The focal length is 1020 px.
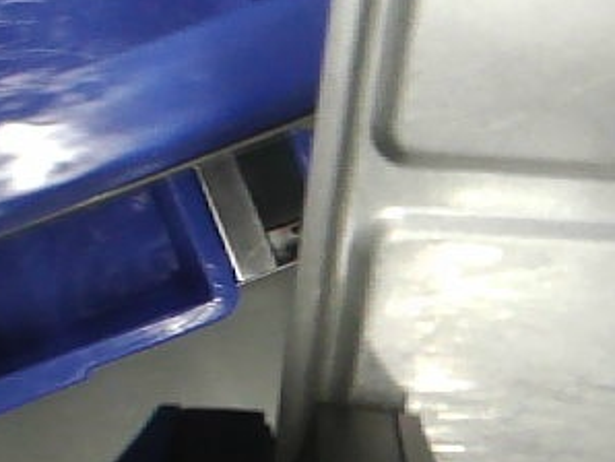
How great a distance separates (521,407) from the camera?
128 mm

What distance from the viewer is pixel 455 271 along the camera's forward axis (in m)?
0.121

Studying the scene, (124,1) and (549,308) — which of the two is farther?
(124,1)

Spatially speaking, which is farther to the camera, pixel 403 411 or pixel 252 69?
pixel 252 69

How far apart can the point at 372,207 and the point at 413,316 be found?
0.014 m

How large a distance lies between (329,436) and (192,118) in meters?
0.066

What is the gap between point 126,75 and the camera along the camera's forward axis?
155 mm

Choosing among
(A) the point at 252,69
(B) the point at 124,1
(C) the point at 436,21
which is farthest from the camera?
(B) the point at 124,1

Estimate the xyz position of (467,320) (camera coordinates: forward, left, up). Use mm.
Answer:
(123, -19, -11)

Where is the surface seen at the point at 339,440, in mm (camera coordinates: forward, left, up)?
(106, -3, -22)

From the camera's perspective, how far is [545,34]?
0.115m

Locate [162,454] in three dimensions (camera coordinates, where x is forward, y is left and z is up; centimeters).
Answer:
(10.2, 1.5, -2.3)

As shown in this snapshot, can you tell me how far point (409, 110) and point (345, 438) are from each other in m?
0.037

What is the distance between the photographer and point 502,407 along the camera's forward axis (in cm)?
12.8

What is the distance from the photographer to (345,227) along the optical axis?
117 millimetres

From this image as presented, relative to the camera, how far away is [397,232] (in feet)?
0.389

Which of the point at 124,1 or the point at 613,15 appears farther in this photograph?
the point at 124,1

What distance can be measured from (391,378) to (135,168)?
58mm

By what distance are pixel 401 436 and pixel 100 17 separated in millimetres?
247

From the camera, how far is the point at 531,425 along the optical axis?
13.0 cm

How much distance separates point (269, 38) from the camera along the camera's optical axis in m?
0.158

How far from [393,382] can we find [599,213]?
0.032 meters

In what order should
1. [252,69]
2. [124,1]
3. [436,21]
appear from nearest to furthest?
[436,21], [252,69], [124,1]
